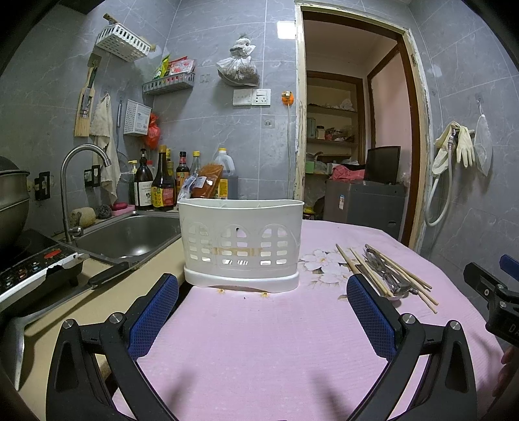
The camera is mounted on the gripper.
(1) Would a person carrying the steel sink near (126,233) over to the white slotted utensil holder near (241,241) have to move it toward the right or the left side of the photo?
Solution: Right
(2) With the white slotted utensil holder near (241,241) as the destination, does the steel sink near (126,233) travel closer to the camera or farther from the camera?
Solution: Closer
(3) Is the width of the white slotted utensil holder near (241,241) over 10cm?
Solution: Yes
